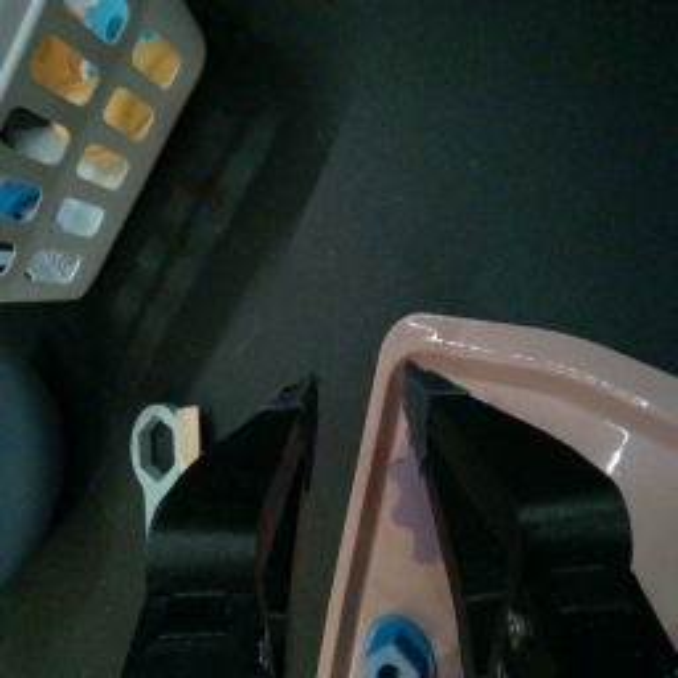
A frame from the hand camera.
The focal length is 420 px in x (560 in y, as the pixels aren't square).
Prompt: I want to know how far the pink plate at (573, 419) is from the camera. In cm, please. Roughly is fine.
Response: Roughly 18 cm

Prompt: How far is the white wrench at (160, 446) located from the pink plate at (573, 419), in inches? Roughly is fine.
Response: Roughly 9 in

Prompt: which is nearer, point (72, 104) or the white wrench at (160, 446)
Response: Point (72, 104)

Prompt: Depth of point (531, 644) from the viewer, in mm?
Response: Roughly 72 mm

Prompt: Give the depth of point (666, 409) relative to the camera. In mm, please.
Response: Roughly 160 mm

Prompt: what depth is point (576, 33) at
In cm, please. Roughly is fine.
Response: Roughly 18 cm

